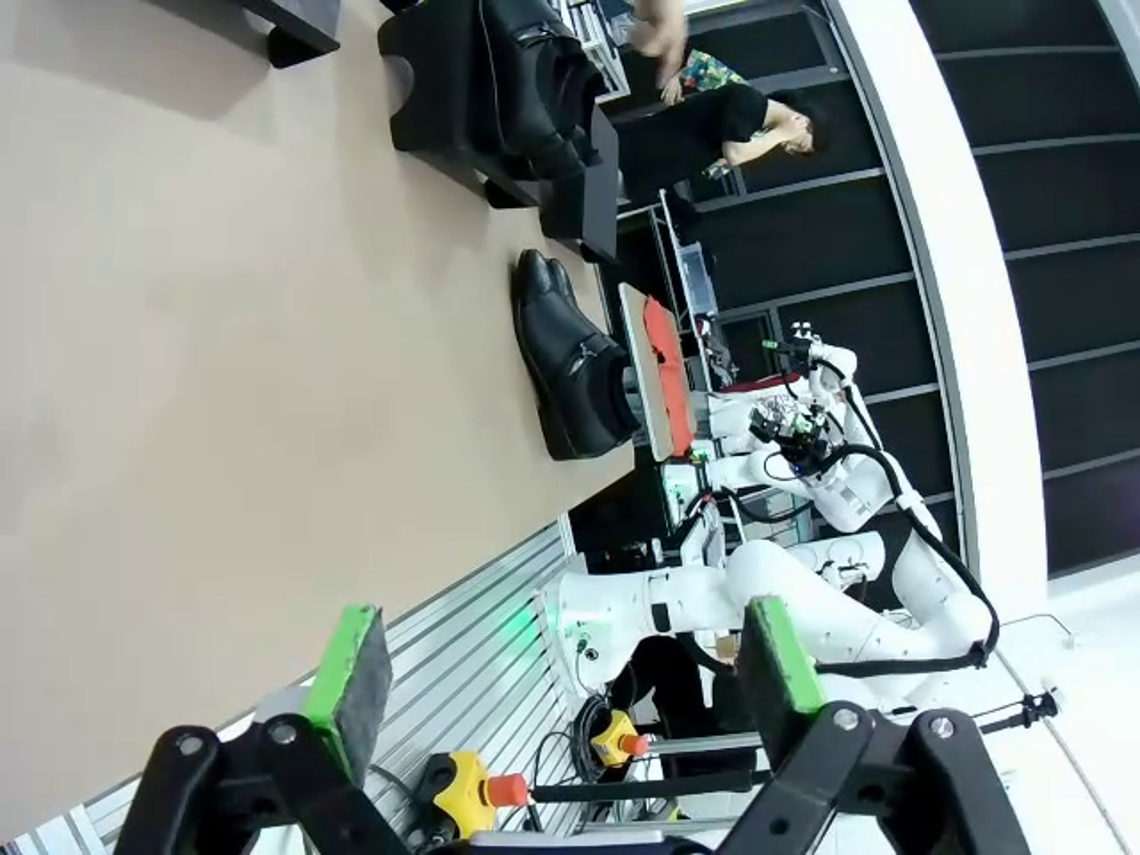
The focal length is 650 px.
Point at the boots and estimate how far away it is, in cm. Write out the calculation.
Position in the image: (570, 357)
Endpoints: (527, 363), (611, 340)
Apparent size = √((611 − 527)² + (363 − 340)²) = 87 px
Actual size ≈ 10.7 cm
Depth = focal length × actual size / apparent size = 650 × 10.7 / 87 = 79.9 cm
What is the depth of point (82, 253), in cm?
23.5
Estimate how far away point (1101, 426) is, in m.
3.67
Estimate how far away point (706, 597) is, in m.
1.01
